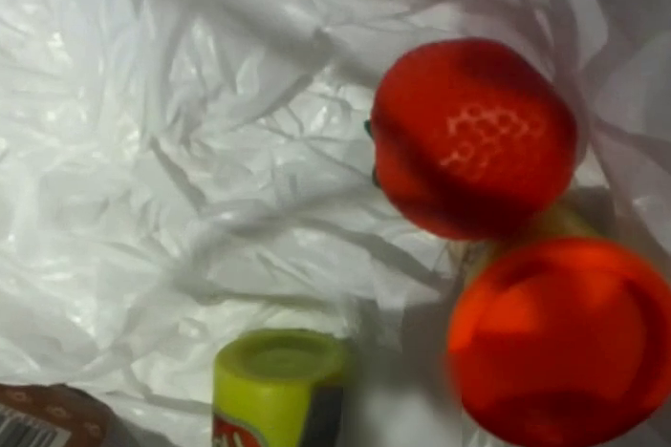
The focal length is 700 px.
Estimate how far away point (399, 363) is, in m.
0.21
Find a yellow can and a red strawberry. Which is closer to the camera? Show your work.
Yellow can: pixel (276, 364), depth ≈ 18.8 cm
Red strawberry: pixel (472, 122), depth ≈ 14.1 cm
Compare the depths: 14.1 < 18.8
Closer: red strawberry
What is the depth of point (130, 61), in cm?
16.5
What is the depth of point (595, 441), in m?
0.16
